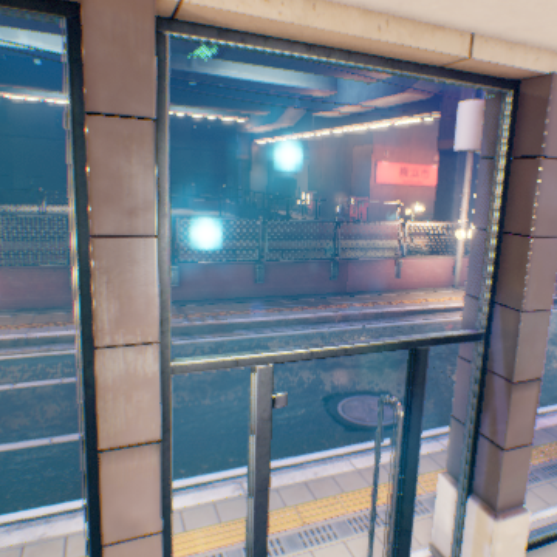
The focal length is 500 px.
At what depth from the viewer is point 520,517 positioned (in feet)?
12.8

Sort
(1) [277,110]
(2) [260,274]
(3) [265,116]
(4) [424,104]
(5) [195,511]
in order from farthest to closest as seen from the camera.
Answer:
(3) [265,116] > (1) [277,110] > (4) [424,104] > (2) [260,274] > (5) [195,511]

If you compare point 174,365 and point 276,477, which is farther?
point 276,477

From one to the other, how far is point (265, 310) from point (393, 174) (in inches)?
1005

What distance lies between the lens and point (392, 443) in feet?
22.8

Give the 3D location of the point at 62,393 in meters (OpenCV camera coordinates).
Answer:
(-3.43, 1.87, 8.57)

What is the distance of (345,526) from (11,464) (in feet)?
13.9

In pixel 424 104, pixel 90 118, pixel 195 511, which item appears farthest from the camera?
pixel 424 104

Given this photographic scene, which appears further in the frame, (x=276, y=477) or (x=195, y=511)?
(x=276, y=477)

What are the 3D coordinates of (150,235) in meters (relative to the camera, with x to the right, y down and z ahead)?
(-0.63, -0.22, 2.62)

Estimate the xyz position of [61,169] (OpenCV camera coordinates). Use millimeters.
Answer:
(-20902, -10730, 51701)

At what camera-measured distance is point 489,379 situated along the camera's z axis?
387cm

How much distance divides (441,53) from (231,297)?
37.7 ft

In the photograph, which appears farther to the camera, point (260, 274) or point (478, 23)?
point (260, 274)

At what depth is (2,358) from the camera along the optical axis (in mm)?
10110

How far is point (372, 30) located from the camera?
2.77 metres

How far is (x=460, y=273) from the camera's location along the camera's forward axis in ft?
52.6

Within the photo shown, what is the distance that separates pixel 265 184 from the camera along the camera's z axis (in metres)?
46.6

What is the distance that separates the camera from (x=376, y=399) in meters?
8.33

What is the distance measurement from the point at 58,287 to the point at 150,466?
427 inches

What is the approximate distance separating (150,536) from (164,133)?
2262mm

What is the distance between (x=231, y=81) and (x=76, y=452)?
2120cm

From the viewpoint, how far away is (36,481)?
621 cm
